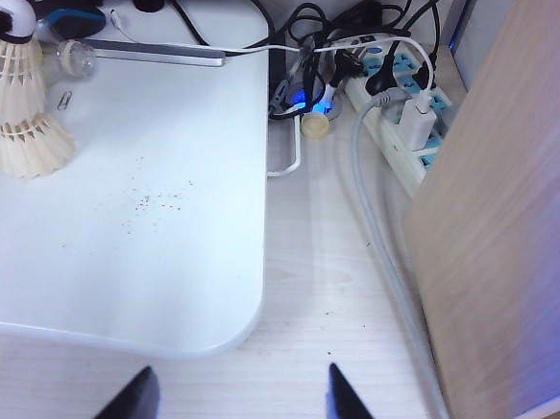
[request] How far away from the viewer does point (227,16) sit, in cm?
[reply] roughly 53.5 centimeters
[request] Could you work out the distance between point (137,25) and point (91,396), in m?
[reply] roughly 0.400 meters
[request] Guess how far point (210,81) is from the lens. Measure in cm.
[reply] roughly 45.7 centimeters
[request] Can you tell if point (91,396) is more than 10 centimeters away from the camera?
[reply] yes
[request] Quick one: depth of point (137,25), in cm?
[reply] roughly 51.2 centimeters
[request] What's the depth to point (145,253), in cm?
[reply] roughly 33.0 centimeters
